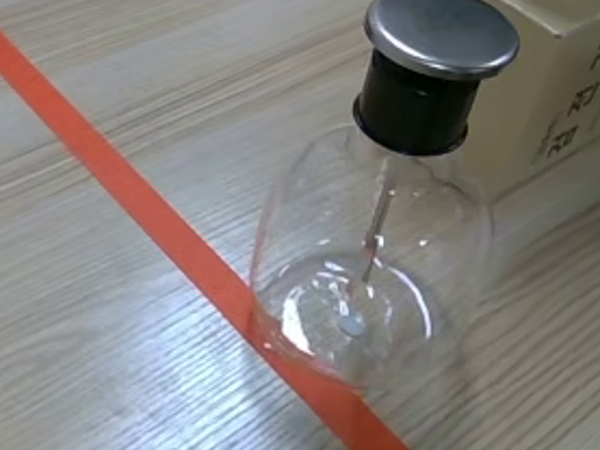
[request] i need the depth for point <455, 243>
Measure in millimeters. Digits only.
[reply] 328
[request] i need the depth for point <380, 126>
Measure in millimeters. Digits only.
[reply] 294
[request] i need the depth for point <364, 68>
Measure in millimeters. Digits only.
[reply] 516
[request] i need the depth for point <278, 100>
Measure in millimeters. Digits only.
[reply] 486
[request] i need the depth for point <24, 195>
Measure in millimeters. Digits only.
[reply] 411
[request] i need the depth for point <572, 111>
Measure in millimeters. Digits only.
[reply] 442
